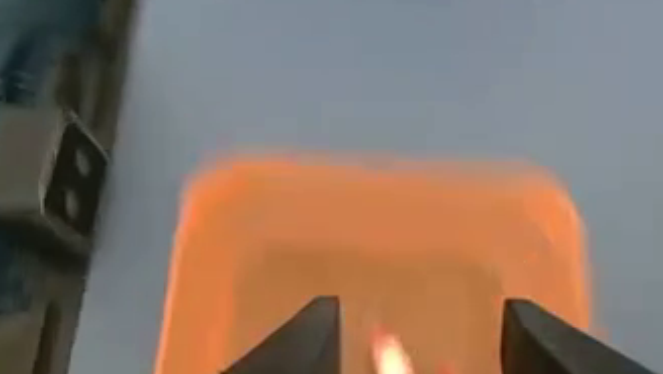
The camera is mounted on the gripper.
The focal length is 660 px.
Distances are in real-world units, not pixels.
The direct distance between point (627,209) and point (271,316) works out to 16.0 cm.
As the crow flies, point (492,172) to point (621,300) is 7.6 cm.
From the lens, point (271,316) is about 25.8 cm away.
For point (627,209) versus point (376,207), the deeper object is point (627,209).
Looking through the camera, point (520,104) is about 30.1 cm away.
Point (621,300) is at a depth of 26.2 cm.
The image puts point (492,172) at a depth of 28.7 cm.
From the look of it, point (81,255) is 26.2 cm from the camera.
